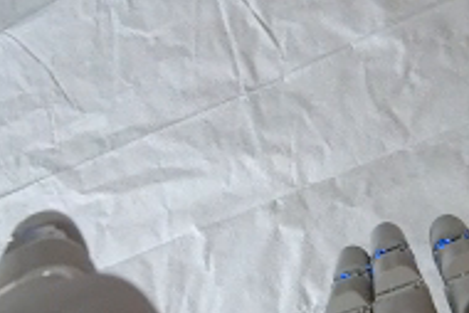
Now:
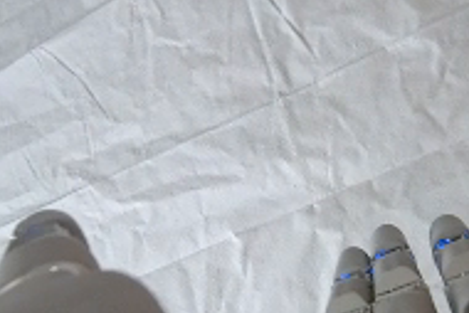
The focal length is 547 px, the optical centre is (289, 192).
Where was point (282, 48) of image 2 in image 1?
[249, 41]
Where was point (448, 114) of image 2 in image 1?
[411, 114]
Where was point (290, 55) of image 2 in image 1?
[256, 49]
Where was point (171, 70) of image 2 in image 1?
[137, 60]
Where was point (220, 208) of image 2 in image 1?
[184, 202]
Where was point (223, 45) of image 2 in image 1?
[190, 37]
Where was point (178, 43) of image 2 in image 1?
[145, 33]
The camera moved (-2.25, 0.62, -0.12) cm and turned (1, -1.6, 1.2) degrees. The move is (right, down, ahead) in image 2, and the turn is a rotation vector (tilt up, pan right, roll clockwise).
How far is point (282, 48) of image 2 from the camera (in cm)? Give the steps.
Same point in image 1: (249, 41)
Lens distortion: small, but non-square pixels can throw off triangulation
Depth ≈ 62.5 cm
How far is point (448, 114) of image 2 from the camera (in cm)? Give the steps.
Same point in image 1: (411, 114)
Lens distortion: small, but non-square pixels can throw off triangulation
Depth ≈ 56.0 cm
